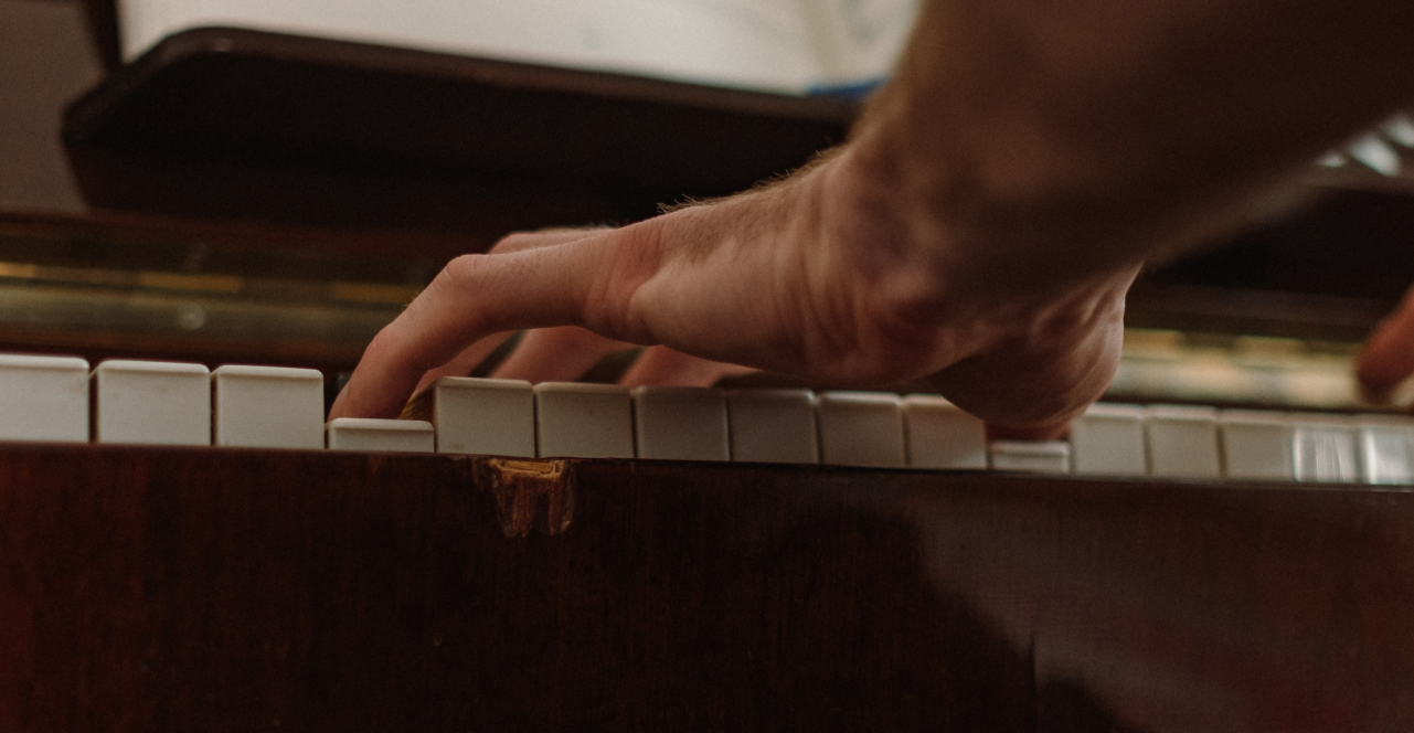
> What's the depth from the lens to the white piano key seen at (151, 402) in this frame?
11.1in
